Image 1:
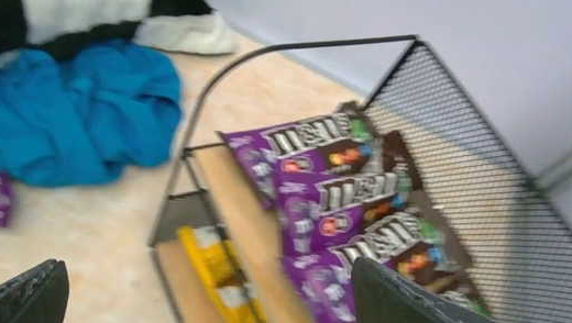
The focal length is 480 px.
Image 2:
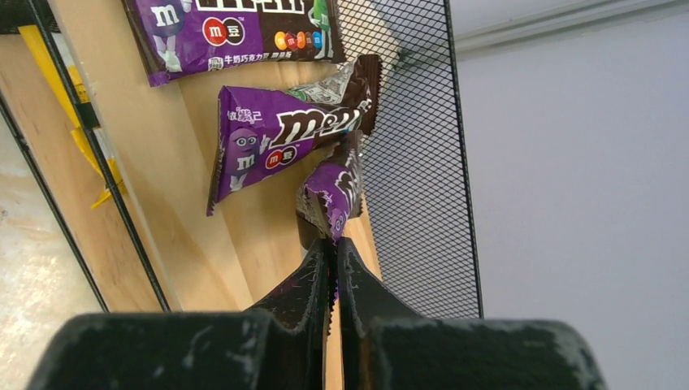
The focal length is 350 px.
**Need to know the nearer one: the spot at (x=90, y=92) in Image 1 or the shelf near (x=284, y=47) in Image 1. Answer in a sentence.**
Checking the spot at (x=90, y=92) in Image 1 against the shelf near (x=284, y=47) in Image 1, the one with less depth is the spot at (x=90, y=92) in Image 1.

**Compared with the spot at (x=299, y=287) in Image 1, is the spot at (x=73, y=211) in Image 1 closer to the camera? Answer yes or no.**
no

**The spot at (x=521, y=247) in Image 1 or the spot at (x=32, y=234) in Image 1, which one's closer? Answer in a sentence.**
Measured from the camera, the closer of the spot at (x=32, y=234) in Image 1 and the spot at (x=521, y=247) in Image 1 is the spot at (x=32, y=234) in Image 1.

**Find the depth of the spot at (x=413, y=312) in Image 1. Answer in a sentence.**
The distance between the camera and the spot at (x=413, y=312) in Image 1 comes out to 106mm.

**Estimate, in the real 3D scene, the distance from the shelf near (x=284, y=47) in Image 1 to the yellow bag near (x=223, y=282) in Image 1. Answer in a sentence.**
The estimated distance from the yellow bag near (x=223, y=282) in Image 1 to the shelf near (x=284, y=47) in Image 1 is 388mm.

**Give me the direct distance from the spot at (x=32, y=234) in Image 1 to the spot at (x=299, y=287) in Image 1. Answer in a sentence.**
The direct distance between the spot at (x=32, y=234) in Image 1 and the spot at (x=299, y=287) in Image 1 works out to 282mm.

